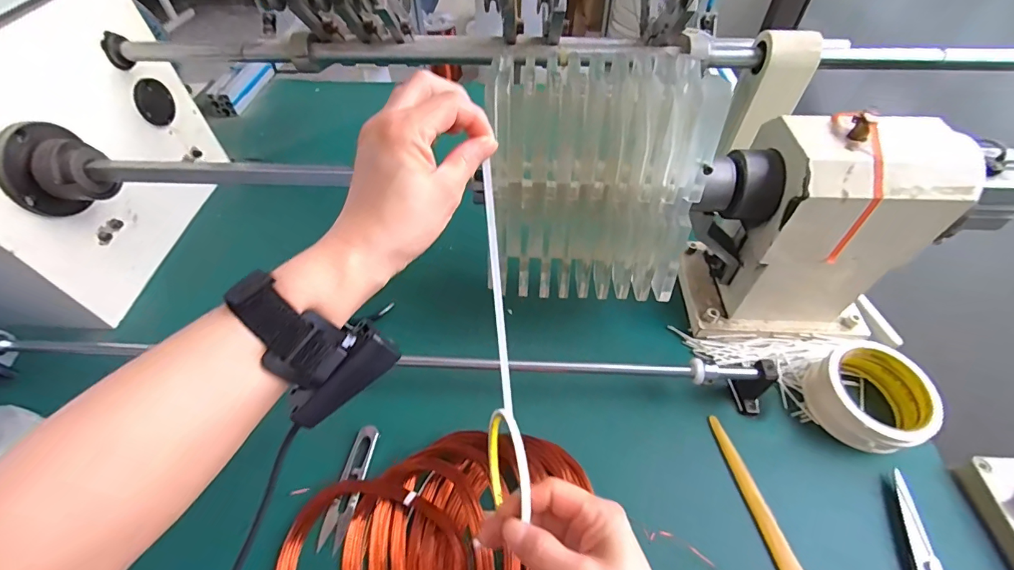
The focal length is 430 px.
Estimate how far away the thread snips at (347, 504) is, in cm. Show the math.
Edge pixels: (367, 426), (319, 552)
Physical size ≈ 11.9 cm
Size in the image = √((367 - 319)² + (552 - 426)²) = 135 px
Depth = focal length × physical size / size in the image = 430 × 11.9 / 135 = 37.9 cm
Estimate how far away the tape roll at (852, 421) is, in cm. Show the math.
Edge pixels: (804, 397), (941, 397)
Physical size ≈ 12.9 cm
Size in the image = 941 - 804 = 137 px
Depth = focal length × physical size / size in the image = 430 × 12.9 / 137 = 40.5 cm
